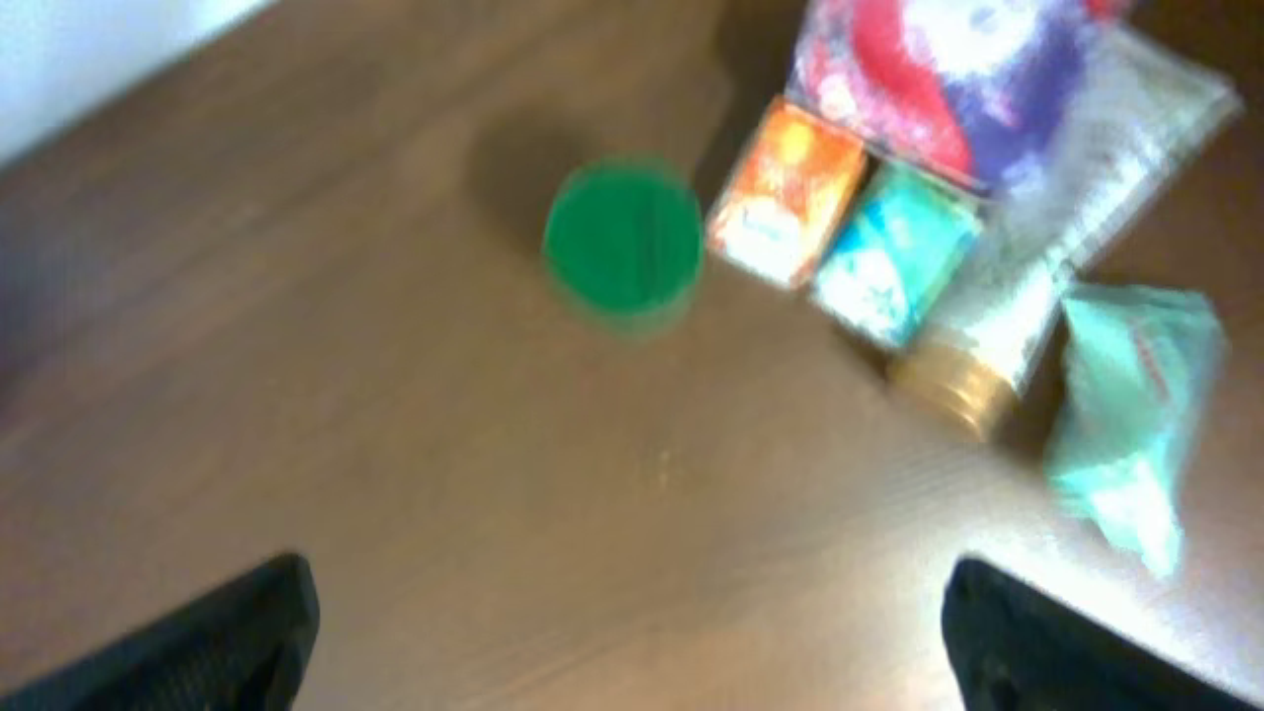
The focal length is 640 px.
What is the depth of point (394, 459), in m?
0.361
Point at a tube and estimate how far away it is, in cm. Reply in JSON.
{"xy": [1152, 107], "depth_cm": 29.6}
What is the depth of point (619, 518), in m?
0.349
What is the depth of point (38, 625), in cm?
37.9
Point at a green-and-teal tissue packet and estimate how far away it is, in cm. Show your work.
Location: (1148, 336)
Opposite edges: (1121, 548), (1148, 288)
Apparent size = √((1148 − 1121)² + (548 − 288)²) = 261 px
True size ≈ 12.9 cm
Distance = focal length × true size / apparent size = 640 × 12.9 / 261 = 31.6 cm
